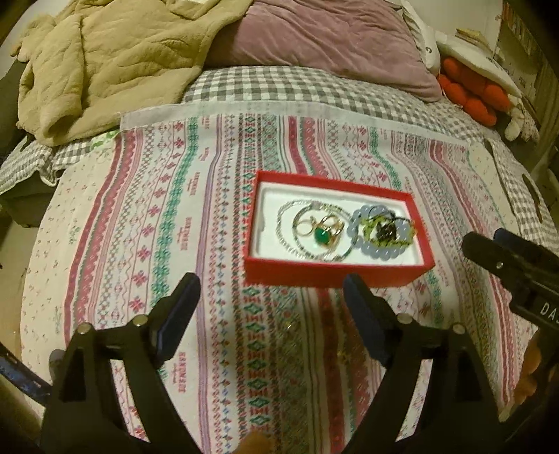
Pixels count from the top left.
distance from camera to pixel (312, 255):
18.0 centimetres
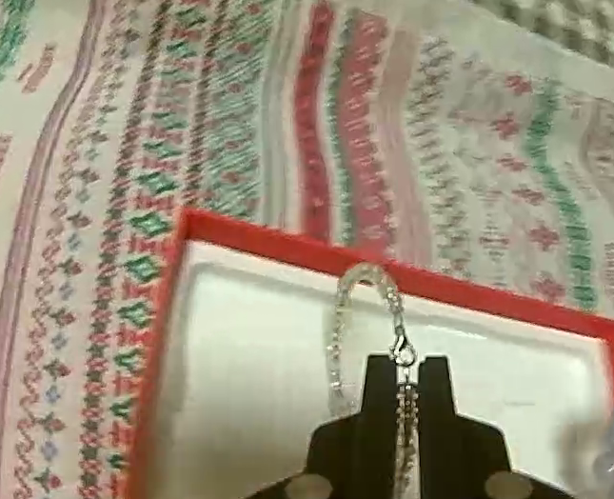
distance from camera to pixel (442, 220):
27.5 centimetres
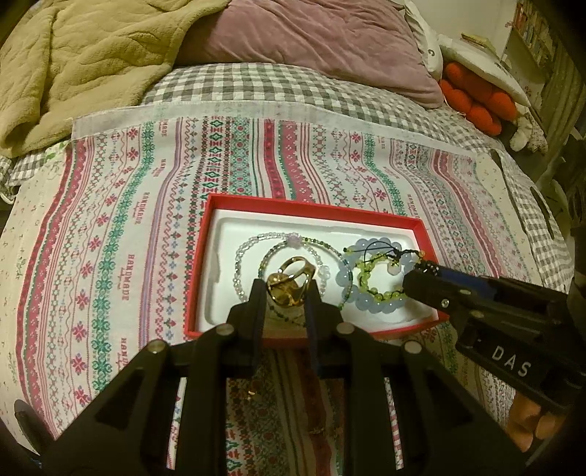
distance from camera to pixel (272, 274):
13.0 centimetres
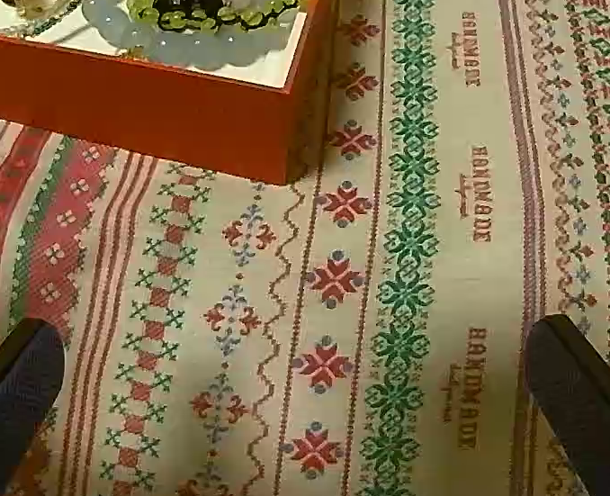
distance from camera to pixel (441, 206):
19.6 centimetres
